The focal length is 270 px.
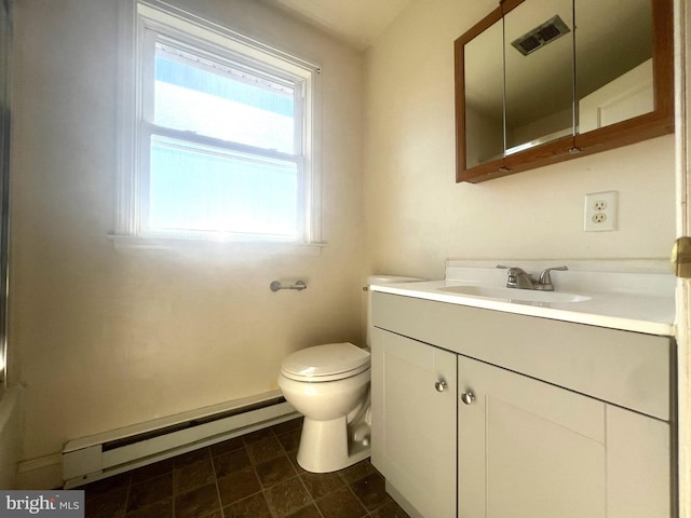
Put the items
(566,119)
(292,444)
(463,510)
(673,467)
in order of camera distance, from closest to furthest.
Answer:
(673,467)
(463,510)
(566,119)
(292,444)

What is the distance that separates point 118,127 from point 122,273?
0.66 meters

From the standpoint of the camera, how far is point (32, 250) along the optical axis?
106 cm

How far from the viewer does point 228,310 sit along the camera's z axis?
1.43 meters

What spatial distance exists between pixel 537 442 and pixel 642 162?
0.84 metres

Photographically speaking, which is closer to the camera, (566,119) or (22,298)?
(566,119)

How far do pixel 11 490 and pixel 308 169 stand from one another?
5.94 ft

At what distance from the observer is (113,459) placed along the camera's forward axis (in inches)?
44.2

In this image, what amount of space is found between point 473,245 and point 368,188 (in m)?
0.88

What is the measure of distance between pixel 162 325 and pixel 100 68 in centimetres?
118

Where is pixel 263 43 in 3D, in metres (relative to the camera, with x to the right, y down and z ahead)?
(-0.46, -1.23, 1.51)

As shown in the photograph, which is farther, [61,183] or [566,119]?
[61,183]

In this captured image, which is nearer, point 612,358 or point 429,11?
point 612,358

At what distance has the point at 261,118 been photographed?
5.27ft

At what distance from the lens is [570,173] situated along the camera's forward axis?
3.00 ft

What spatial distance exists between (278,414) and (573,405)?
1.40m

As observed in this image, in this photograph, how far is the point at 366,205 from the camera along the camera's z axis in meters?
1.87

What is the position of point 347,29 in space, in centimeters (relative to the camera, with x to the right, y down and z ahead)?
(1, -146, 169)

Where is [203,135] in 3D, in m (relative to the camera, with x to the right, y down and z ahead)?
(-0.76, -0.66, 1.43)

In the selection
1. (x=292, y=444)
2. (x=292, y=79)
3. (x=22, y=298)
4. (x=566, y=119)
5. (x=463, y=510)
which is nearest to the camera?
(x=463, y=510)

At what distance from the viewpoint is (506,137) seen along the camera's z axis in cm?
103

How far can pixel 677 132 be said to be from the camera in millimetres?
382

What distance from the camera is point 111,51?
119 centimetres
